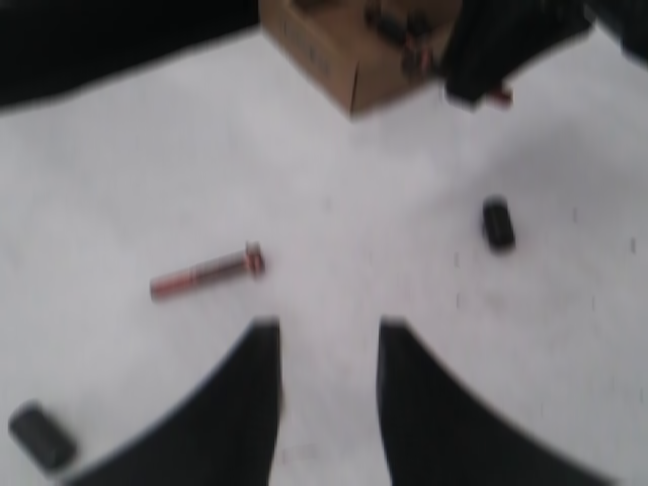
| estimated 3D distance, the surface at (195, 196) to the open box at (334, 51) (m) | 0.162 |
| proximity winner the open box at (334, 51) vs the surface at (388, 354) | surface at (388, 354) |
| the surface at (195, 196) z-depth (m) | 0.372 |
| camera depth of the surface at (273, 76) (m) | 0.459 |
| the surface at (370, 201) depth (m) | 0.379 |
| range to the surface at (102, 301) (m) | 0.318 |
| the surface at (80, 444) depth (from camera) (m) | 0.269 |
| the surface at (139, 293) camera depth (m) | 0.323 |
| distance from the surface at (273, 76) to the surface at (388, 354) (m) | 0.396 |
